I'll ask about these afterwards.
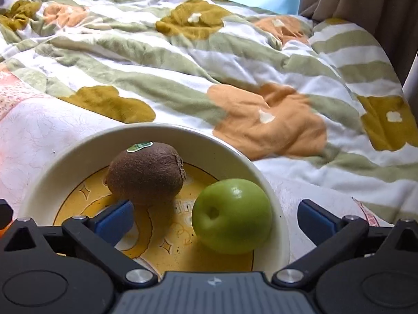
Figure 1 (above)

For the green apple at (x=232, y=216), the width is 0.053 m.
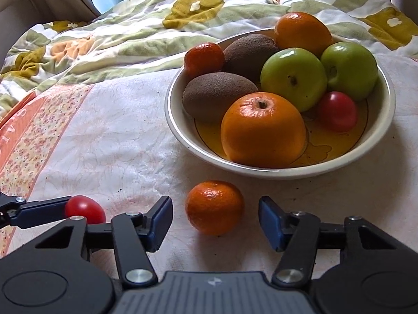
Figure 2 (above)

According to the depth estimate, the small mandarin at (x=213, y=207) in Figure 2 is 0.151 m from the camera.
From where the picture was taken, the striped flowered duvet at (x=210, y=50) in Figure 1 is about 0.691 m away.
